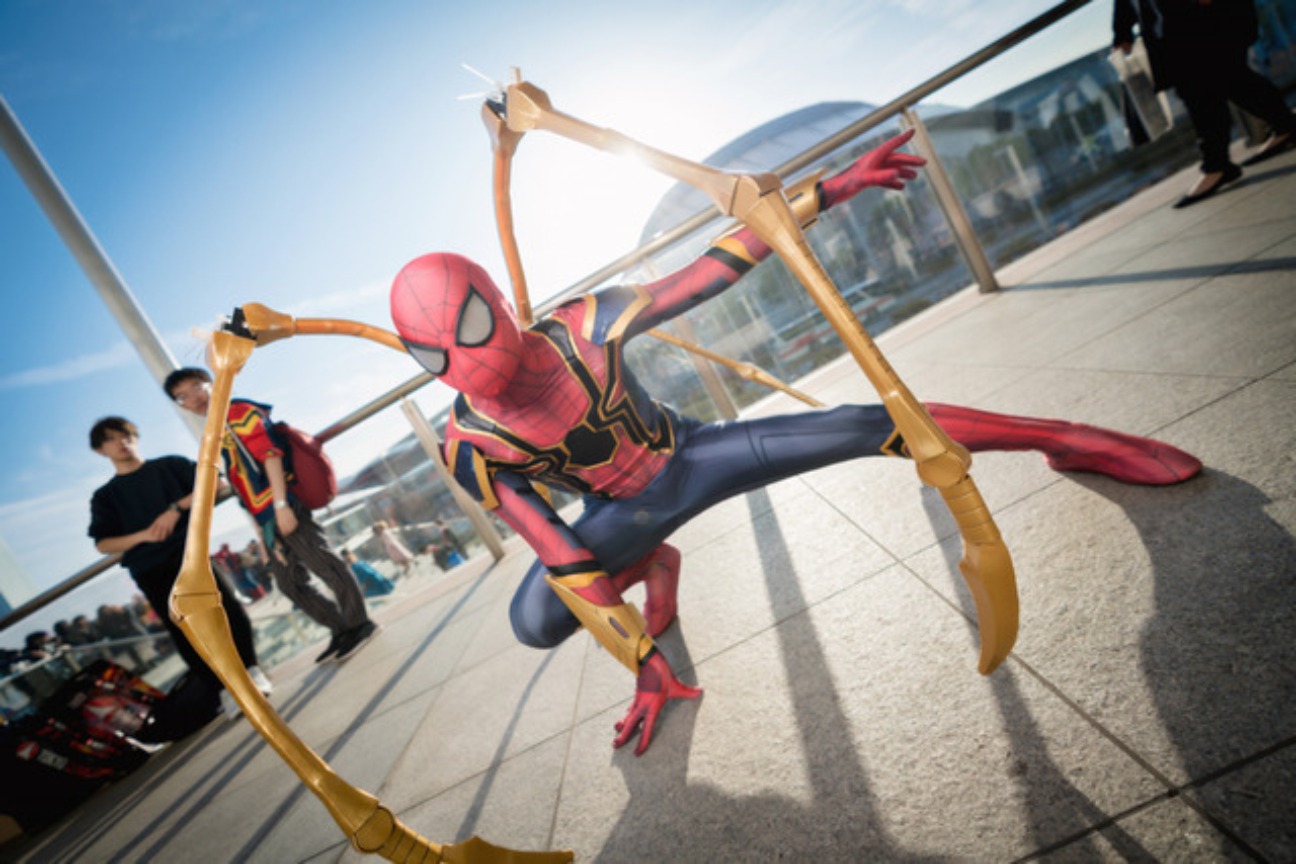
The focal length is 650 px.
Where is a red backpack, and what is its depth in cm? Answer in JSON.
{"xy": [310, 468], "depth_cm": 251.5}
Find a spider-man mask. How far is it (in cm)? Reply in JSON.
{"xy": [456, 324], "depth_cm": 112.2}
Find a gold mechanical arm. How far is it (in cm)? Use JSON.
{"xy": [851, 332], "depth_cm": 82.5}
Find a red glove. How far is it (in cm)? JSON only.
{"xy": [651, 701], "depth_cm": 122.7}
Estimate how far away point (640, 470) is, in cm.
134.5
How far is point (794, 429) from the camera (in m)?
1.290
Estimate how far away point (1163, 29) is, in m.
2.547
